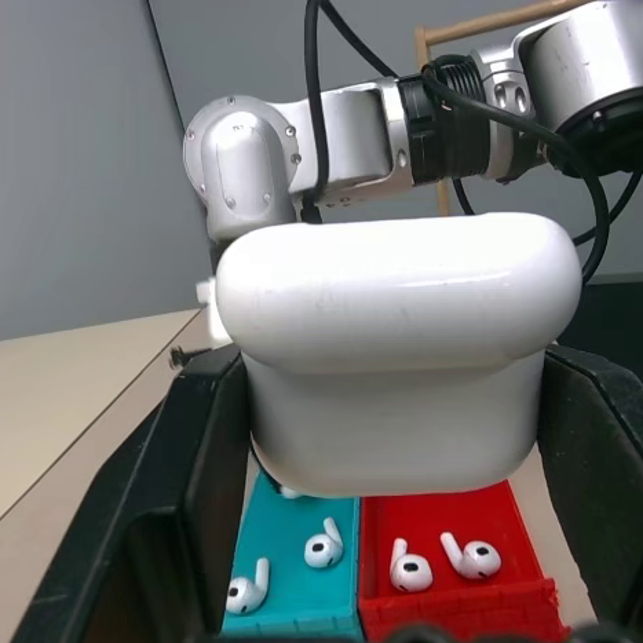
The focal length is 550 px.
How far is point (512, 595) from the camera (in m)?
0.186
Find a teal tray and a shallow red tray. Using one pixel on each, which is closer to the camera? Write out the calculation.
Teal tray: pixel (302, 616), depth: about 20.6 cm
Shallow red tray: pixel (517, 602), depth: about 18.6 cm
Comparison: 18.6 < 20.6
Answer: shallow red tray
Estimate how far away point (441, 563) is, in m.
0.234
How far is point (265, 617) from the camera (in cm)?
21.8
